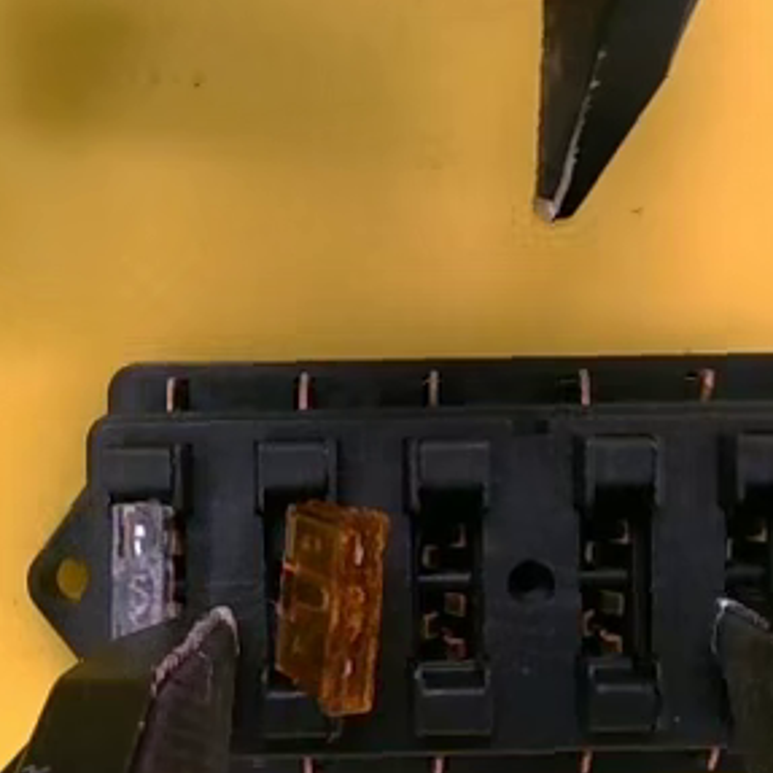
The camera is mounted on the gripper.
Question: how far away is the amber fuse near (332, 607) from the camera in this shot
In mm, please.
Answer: It's 99 millimeters away.

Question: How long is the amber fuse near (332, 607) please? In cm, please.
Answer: Somewhere around 1.9 centimeters.

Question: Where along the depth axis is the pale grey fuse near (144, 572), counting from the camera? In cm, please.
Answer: 10.3 centimeters.

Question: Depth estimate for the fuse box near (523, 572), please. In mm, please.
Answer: The camera is 104 millimeters from the fuse box near (523, 572).

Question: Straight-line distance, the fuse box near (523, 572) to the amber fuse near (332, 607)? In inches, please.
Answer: Straight line: 0.8 inches.

